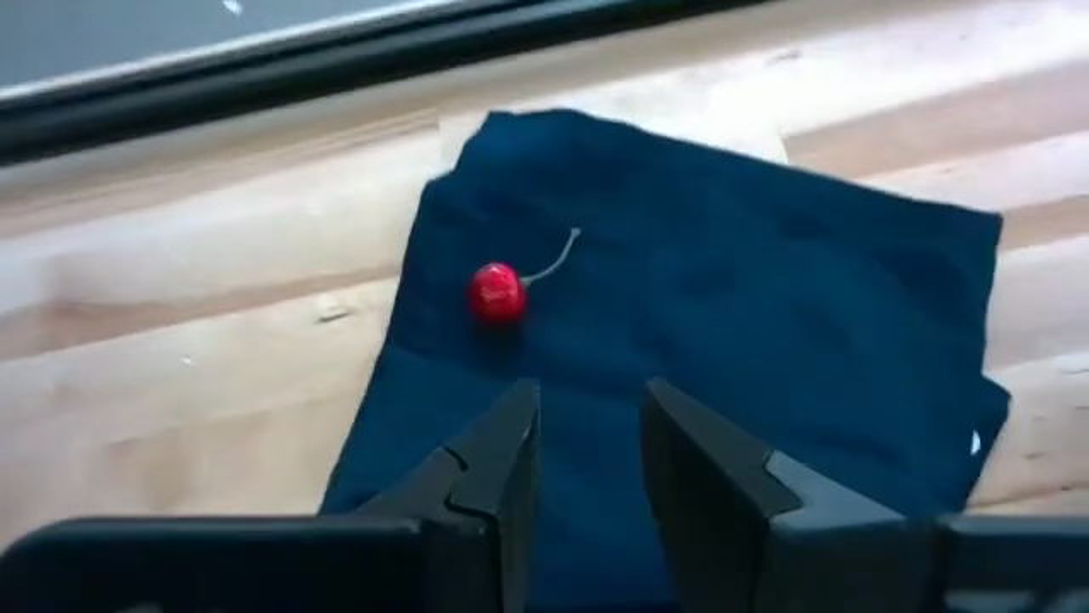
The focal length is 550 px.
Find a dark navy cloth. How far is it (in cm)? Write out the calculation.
Pixel: (715, 307)
Opposite edges: (390, 321), (981, 466)
Size in the image = sqrt((981 - 390)^2 + (466 - 321)^2) = 609 px
Real size: about 22.0 cm
Distance = focal length * real size / size in the image = 550 * 22.0 / 609 = 19.9 cm
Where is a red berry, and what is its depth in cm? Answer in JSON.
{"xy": [496, 290], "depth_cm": 20.6}
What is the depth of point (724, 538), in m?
0.068
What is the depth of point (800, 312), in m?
0.208
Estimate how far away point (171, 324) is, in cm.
22.8
